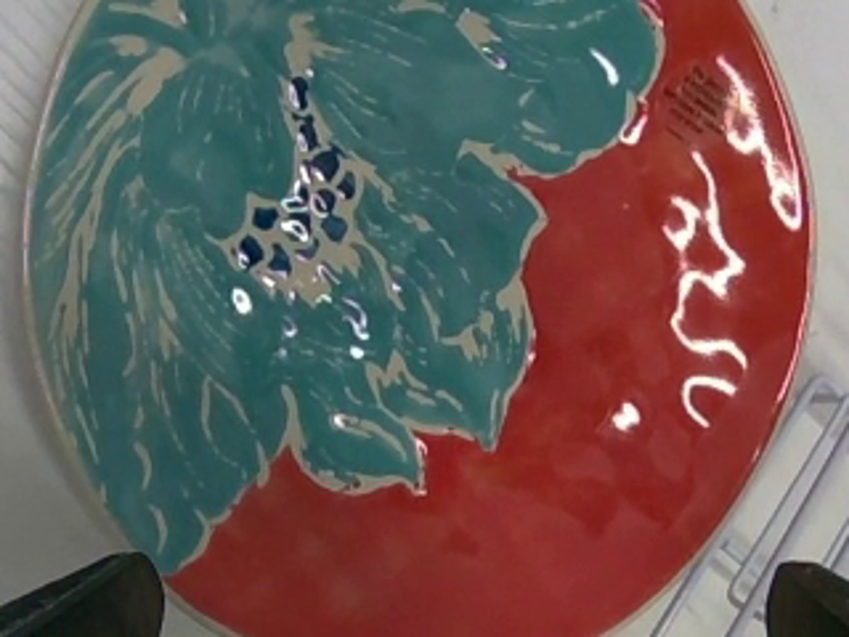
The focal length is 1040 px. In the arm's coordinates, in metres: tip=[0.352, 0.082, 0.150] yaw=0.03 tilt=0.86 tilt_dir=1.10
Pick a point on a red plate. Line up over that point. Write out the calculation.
Red plate: pixel (539, 468)
Going straight down, the gripper lands at: (243, 460)
Gap right in the image ≈ 0.082 m
Gap up in the image ≈ -0.008 m
Image right, in the arm's axes = (cos(yaw), sin(yaw)) = (cos(0.03), sin(0.03)) = (1.000, 0.030)
Image up, in the arm's axes = (-sin(yaw), cos(yaw)) = (-0.030, 1.000)
Move = gap right * image right + gap up * image up = 0.082 * (1.000, 0.030) + (-0.008) * (-0.030, 1.000) = (0.082, -0.006) m
Target = tip + move = (0.352, 0.082) + (0.082, -0.006) = (0.434, 0.076) m
Distance to move = sqrt(0.082^2 + (-0.006)^2) = 0.082 m
Lined up already (within 0.02 m)? 0.082 >= 0.02, so no
